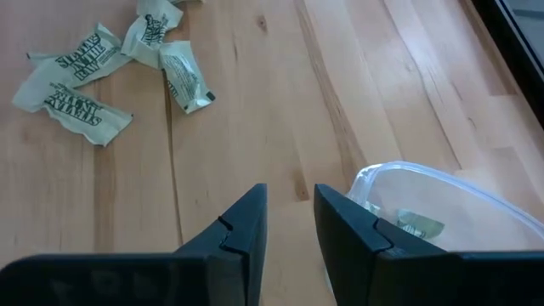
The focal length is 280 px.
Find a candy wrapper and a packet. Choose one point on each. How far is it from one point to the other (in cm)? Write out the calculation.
Candy wrapper: at (97, 59), depth ≈ 17.8 cm
Packet: at (193, 96), depth ≈ 18.7 cm
Gap in the image plane ≈ 6.5 cm
Depth gap = 18.7 − 17.8 = 0.9 cm
Straight-line distance = √(gap in the image plane² + depth gap²) = √(6.5² + 0.9²) = 6.6 cm
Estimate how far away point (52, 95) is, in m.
0.163
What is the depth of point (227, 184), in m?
0.179
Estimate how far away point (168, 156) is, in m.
0.176
